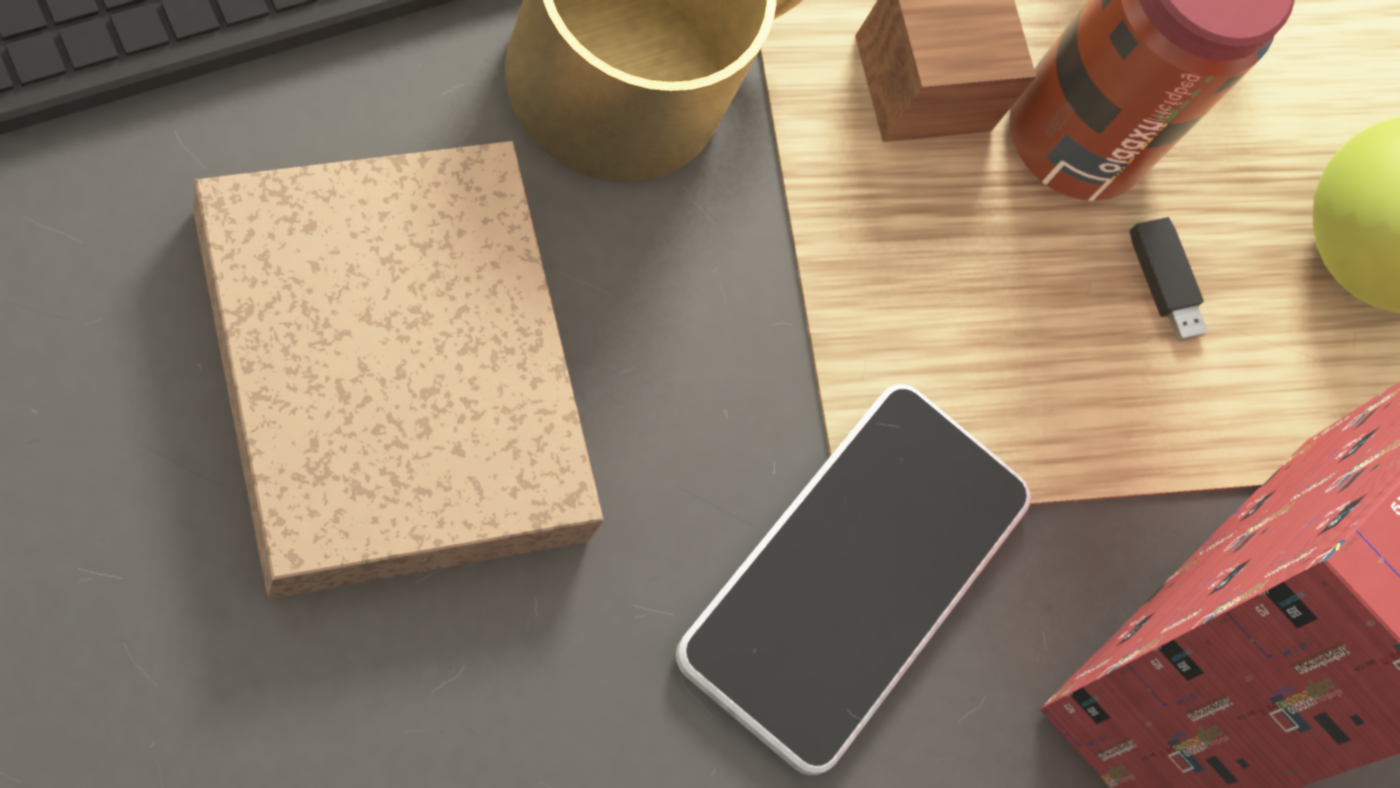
<question>Find the distance between pixel (834, 379) and the camera. [inches] Number only.</question>
<answer>32.1</answer>
<question>What is the depth value of the USB stick at (1169, 276), in inches? Number only.</question>
<answer>33.7</answer>
<question>What is the distance between the camera and the block at (943, 65), in inches? Number only.</question>
<answer>32.2</answer>
